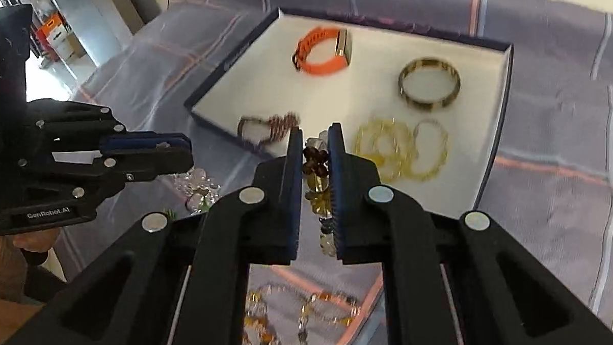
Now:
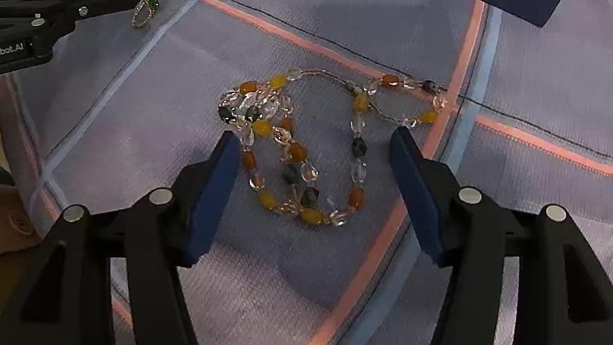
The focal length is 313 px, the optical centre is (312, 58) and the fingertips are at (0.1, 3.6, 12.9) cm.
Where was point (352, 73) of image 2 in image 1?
[303, 289]
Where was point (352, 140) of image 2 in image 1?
[299, 332]
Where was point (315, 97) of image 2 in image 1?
[280, 302]
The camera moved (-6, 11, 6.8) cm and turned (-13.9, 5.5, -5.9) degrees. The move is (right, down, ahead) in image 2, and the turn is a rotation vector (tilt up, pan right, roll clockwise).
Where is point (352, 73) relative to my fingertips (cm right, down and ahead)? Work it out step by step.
Same point in image 1: (303, 289)
Lens distortion: too large to triangulate
Depth by eye: about 14.5 cm
Right of the camera = (x - centre x) * depth / focal length = (352 - 312) * 14.5 / 313 = 1.9 cm
Down from the camera = (y - centre y) * depth / focal length = (73 - 58) * 14.5 / 313 = 0.7 cm
Offset = (right, down, depth) - fingertips = (1.9, 0.7, 14.5) - (0.1, 3.6, 12.9) = (1.8, -2.9, 1.6) cm
Between the fingers? no
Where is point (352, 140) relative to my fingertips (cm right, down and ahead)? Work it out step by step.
Same point in image 1: (299, 332)
Lens distortion: too large to triangulate
Depth by eye: about 12.6 cm
Right of the camera = (x - centre x) * depth / focal length = (352 - 312) * 12.6 / 313 = 1.6 cm
Down from the camera = (y - centre y) * depth / focal length = (140 - 58) * 12.6 / 313 = 3.3 cm
Offset = (right, down, depth) - fingertips = (1.6, 3.3, 12.6) - (0.1, 3.6, 12.9) = (1.5, -0.3, -0.3) cm
Between the fingers? yes
